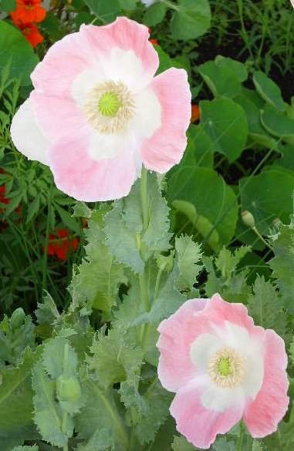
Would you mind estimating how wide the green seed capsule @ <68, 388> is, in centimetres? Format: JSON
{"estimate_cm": 1.6}
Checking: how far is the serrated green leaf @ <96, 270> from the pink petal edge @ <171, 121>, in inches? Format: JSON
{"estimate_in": 9.2}
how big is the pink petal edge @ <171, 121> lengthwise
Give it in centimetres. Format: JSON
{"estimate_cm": 5.9}
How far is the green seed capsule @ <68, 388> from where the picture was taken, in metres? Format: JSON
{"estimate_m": 0.744}
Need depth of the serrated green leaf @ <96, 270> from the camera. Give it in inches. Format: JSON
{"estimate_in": 35.2}
